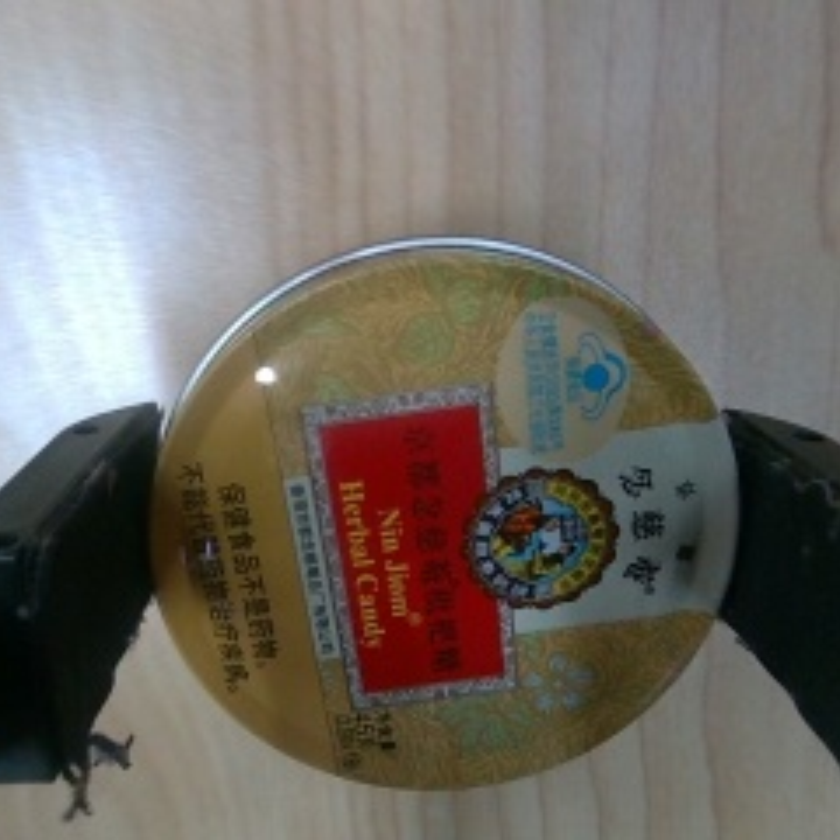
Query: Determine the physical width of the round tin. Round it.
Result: 6 cm
